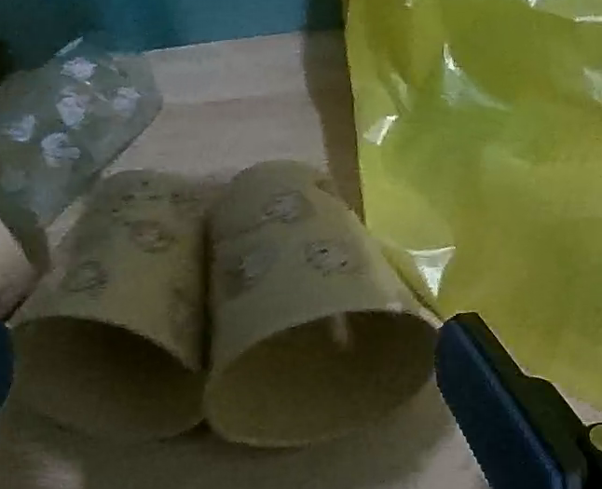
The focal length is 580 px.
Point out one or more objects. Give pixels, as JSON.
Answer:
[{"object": "clear printed plastic wrapper", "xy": [56, 127]}]

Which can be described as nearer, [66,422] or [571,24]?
[571,24]

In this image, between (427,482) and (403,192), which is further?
(403,192)

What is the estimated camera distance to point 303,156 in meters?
0.288

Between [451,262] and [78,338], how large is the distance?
5.43 inches

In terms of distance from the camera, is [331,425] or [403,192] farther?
[403,192]

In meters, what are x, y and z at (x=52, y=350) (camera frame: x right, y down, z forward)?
(-0.087, 0.040, 0.189)

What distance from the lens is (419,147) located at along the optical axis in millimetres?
204

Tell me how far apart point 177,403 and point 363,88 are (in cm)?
13.6

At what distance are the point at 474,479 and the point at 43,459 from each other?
0.152 m

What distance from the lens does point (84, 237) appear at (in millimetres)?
183

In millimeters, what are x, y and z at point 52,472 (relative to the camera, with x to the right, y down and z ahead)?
(-87, 87, 186)

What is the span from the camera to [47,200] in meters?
0.243

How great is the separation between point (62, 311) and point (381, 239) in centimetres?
11.4

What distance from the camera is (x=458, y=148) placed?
7.61 inches

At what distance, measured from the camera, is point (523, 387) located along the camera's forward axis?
0.091 meters

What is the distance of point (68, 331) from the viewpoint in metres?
0.195

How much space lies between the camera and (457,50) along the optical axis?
0.572 ft
